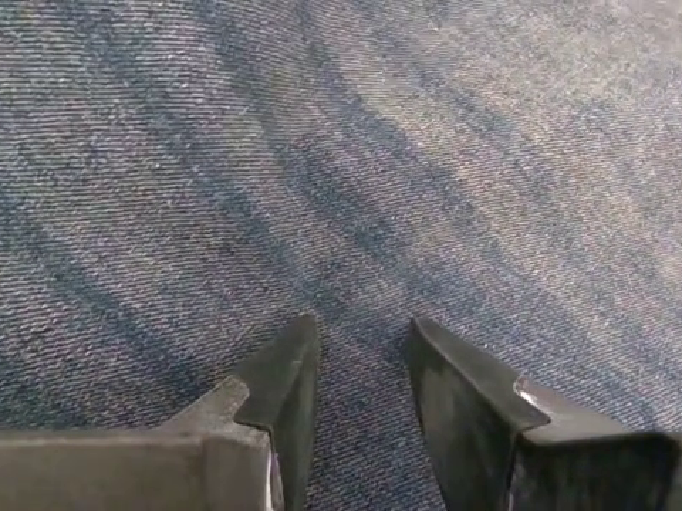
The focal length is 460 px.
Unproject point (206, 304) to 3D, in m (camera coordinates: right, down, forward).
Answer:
(-0.028, 0.010, 0.096)

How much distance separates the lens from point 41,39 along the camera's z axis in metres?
0.085

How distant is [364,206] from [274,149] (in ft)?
0.089

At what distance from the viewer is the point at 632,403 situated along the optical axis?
0.491 ft

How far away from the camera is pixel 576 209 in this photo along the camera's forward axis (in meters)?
0.156

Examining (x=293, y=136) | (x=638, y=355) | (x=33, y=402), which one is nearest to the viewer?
(x=33, y=402)

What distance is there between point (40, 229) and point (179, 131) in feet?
0.110

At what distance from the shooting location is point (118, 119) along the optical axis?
0.295 ft

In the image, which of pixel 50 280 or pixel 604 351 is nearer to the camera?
pixel 50 280

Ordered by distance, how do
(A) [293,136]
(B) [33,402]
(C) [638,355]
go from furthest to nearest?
(C) [638,355], (A) [293,136], (B) [33,402]

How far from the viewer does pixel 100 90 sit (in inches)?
3.49

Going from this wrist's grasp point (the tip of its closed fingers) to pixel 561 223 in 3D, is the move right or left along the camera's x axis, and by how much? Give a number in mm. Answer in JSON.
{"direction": "right", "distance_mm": 67}

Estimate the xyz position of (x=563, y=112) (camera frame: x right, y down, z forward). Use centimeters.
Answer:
(7.5, -4.8, 15.9)

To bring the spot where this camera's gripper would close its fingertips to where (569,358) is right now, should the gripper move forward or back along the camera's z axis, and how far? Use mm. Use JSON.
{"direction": "forward", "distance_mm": 32}

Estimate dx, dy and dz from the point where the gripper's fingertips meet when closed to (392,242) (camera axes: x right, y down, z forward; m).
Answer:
(0.009, -0.024, 0.011)

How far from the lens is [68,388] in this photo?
3.22 inches

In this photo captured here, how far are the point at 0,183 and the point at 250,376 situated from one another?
5.7 cm

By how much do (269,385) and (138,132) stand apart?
5.8 cm

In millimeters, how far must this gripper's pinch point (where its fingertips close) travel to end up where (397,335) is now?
12

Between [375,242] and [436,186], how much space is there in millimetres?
28

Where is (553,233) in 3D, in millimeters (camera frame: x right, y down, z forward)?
(67, -7, 150)

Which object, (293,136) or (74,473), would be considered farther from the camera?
(293,136)

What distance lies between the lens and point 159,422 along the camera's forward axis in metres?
0.089

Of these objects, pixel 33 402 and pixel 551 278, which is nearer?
pixel 33 402

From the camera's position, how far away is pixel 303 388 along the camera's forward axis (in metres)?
0.082

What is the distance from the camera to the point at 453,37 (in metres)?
0.145

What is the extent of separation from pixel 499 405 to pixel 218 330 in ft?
0.188
